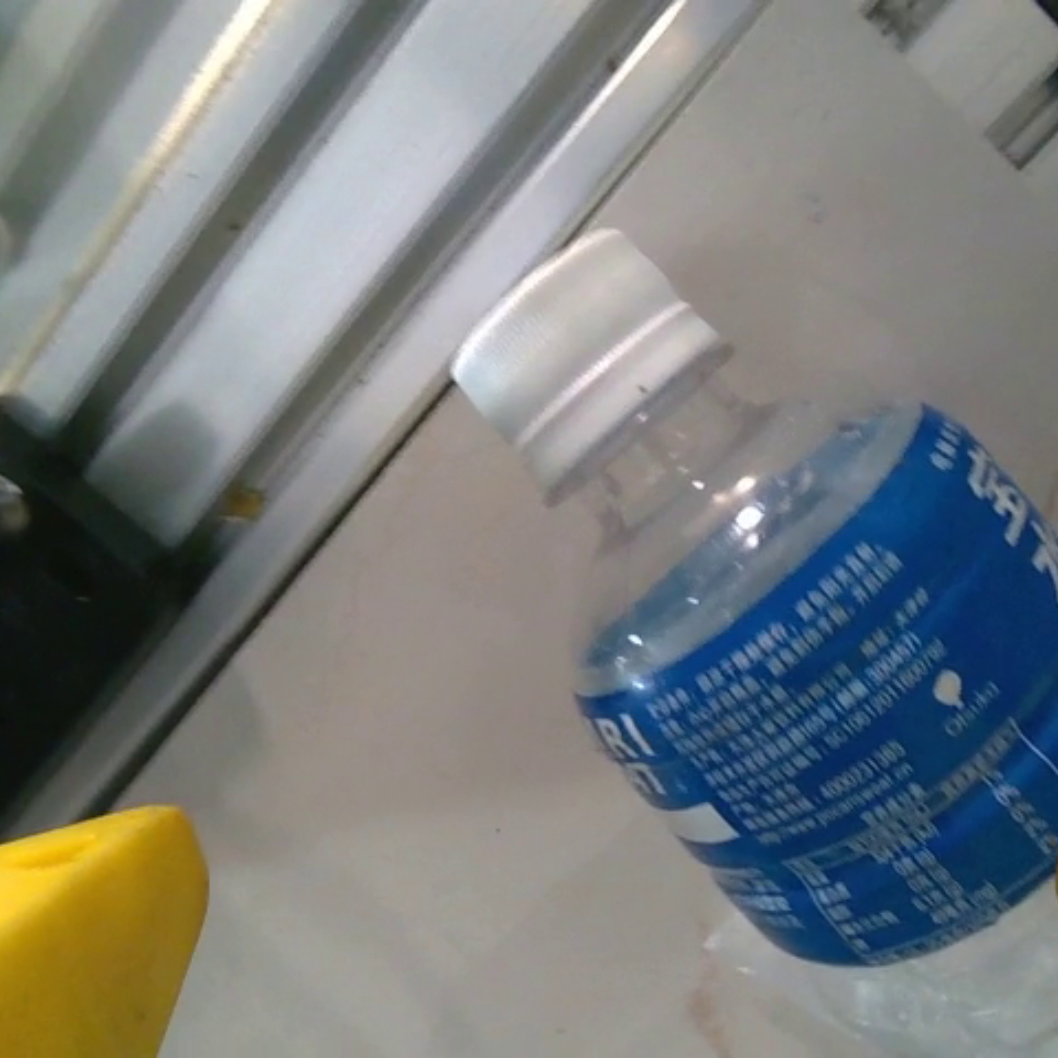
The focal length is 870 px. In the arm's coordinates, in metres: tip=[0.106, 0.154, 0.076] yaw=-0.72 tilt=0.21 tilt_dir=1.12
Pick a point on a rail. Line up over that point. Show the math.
Rail: at (307, 331)
Going straight down, the gripper lands at: (634, 807)
Offset right in the image ≈ -0.060 m
Offset up in the image ≈ 0.054 m
Image right, in the arm's axes = (cos(yaw), sin(yaw)) = (cos(-0.72), sin(-0.72)) = (0.752, -0.659)
Image up, in the arm's axes = (-sin(yaw), cos(yaw)) = (0.659, 0.752)
Move = offset right × image right + offset up × image up = -0.060 × (0.752, -0.659) + 0.054 × (0.659, 0.752) = (-0.010, 0.080) m
Target = tip + move = (0.106, 0.154) + (-0.010, 0.080) = (0.096, 0.234) m
Distance to move = √((-0.010)² + 0.080²) = 0.081 m
Already lined up (within 0.02 m)? 0.081 ≥ 0.02, so no
